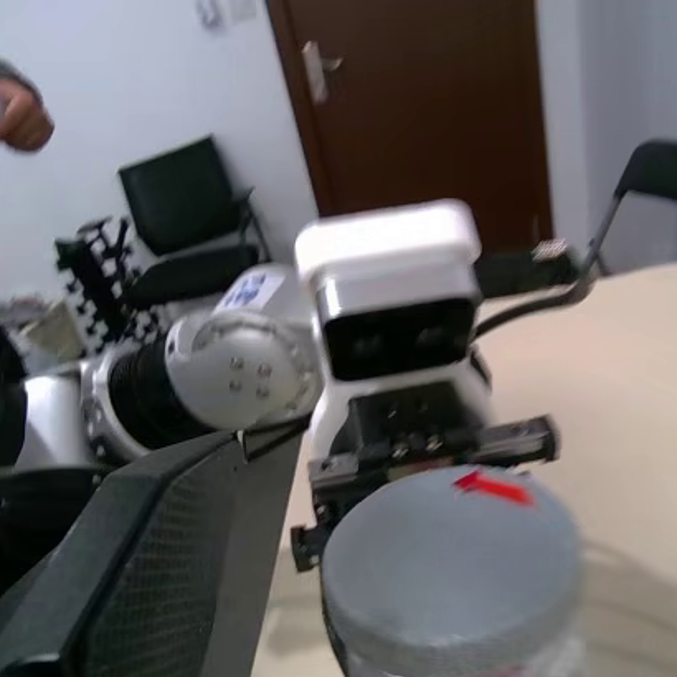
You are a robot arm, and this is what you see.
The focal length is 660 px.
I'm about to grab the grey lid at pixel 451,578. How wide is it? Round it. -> 5 centimeters.
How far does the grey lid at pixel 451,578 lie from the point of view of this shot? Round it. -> 12 centimeters.
